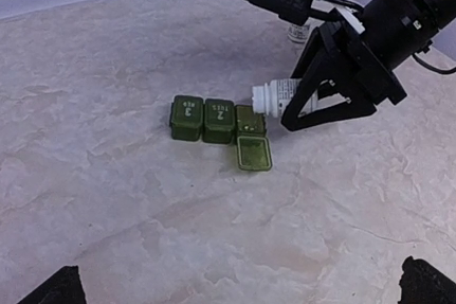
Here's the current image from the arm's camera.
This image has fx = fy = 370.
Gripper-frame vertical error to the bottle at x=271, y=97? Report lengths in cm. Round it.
down 5 cm
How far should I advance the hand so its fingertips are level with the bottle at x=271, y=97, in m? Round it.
0.23 m
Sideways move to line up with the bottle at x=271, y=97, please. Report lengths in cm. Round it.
right 3 cm
